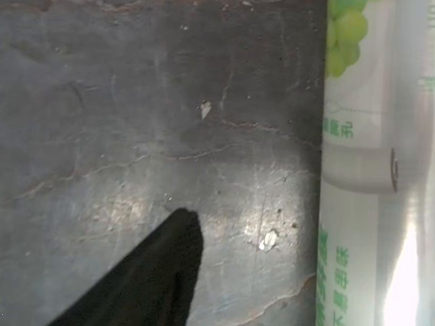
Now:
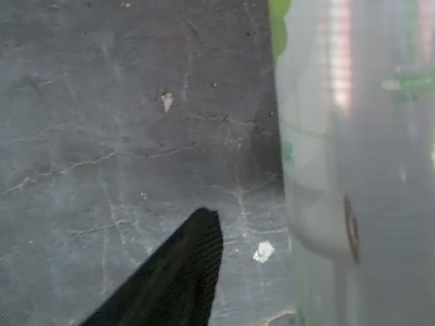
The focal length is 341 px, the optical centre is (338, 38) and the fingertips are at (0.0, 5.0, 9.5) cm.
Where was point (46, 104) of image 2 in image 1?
[84, 109]
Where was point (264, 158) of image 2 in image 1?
[279, 158]
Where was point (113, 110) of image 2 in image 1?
[153, 115]
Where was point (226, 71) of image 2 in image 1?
[259, 86]
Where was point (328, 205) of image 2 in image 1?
[378, 157]
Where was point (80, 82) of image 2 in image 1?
[126, 89]
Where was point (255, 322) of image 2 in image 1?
[252, 312]
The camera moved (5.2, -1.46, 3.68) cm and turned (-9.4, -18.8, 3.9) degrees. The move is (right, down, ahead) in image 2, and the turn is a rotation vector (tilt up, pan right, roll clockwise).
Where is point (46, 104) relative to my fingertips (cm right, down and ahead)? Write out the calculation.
In image 1: (84, 109)
Lens distortion: small
Corrected for the turn = (84, 109) rotated by (9.4, 18.8, -3.9) degrees = (234, 56)
Disparity in x = 234 - 46 = 188 px
Pixels from centre = 234 - 338 = -104 px
Depth = (focal length × move right - pixels from centre × move ahead) / disparity = (341 × 5.2 - (-104) × 3.68) / 188 = (1773.2 - (-382.72)) / 188 = 2155.92 / 188 = 11.5 cm
Right of the camera = (x - centre x) × depth / focal length = (46 - 338) × 11.5 / 341 = -9.8 cm
Down from the camera = (y - centre y) × depth / focal length = (104 - 38) × 11.5 / 341 = 2.2 cm
From the fingertips = (right, down, depth) - fingertips = (-9.8, 2.2, 11.5) - (0.0, 5.0, 9.5) = (-9.8, -2.8, 2.0) cm
Would the fingertips close on that exact spot? no
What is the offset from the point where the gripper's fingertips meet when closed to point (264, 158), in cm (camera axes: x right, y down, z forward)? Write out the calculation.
In image 1: (279, 158)
Lens distortion: small
Corrected for the turn = (279, 158) rotated by (9.4, 18.8, -3.9) degrees = (398, 98)
Disparity in x = 398 - 264 = 134 px
Pixels from centre = 398 - 338 = 60 px
Depth = (focal length × move right - pixels from centre × move ahead) / disparity = (341 × 5.2 - 60 × 3.68) / 134 = (1773.2 - 220.8) / 134 = 1552.4 / 134 = 11.6 cm
Right of the camera ≈ -2.5 cm
Down from the camera ≈ 3.8 cm
From the fingertips = (right, down, depth) - fingertips = (-2.5, 3.8, 11.6) - (0.0, 5.0, 9.5) = (-2.5, -1.2, 2.1) cm
Would the fingertips close on that exact spot? no
